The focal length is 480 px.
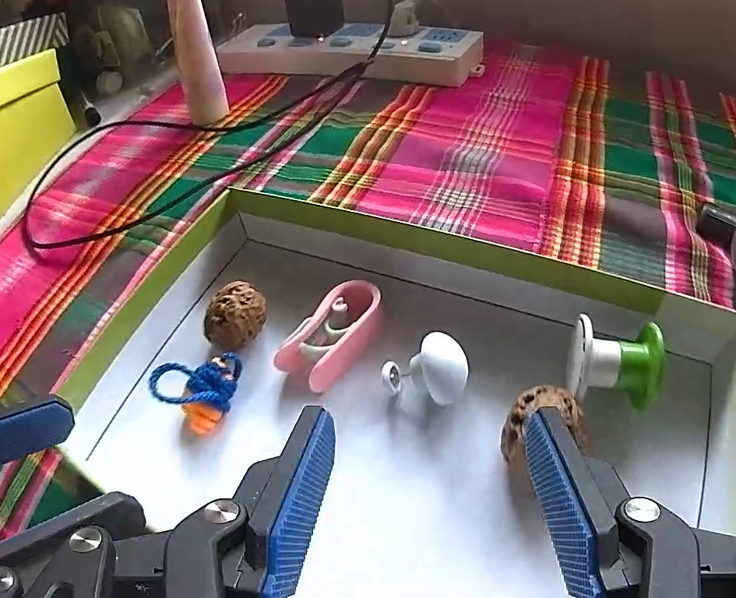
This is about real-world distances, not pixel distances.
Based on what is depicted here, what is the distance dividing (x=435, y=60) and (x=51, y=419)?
1.114 ft

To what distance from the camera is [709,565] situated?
0.187ft

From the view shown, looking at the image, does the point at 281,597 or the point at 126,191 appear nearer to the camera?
the point at 281,597

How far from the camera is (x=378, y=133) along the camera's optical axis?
0.303 m

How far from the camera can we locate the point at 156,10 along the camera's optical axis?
44.0cm

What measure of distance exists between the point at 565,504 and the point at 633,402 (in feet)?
0.305

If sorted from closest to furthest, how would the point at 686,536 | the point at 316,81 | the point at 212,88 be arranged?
the point at 686,536, the point at 212,88, the point at 316,81

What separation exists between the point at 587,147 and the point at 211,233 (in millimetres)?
235

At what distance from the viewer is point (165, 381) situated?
0.199 m

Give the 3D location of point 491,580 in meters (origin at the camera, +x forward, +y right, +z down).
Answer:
(0.132, 0.038, 0.092)

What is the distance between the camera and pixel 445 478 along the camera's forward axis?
158mm

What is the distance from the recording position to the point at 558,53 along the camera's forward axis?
1.265 feet

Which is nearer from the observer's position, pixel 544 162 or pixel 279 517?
pixel 279 517

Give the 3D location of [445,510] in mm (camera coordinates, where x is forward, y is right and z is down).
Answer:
(151, 25, 72)

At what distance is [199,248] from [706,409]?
235 mm

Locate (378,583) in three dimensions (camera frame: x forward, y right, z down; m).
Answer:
(0.137, 0.001, 0.093)

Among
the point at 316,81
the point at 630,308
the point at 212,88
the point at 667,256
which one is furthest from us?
the point at 316,81

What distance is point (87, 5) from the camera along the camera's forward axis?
15.65 inches

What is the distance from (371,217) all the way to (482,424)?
0.094m

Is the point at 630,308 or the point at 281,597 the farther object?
the point at 630,308

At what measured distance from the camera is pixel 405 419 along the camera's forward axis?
0.574 feet

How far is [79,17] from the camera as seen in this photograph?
1.340 ft

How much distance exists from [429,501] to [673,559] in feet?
0.343
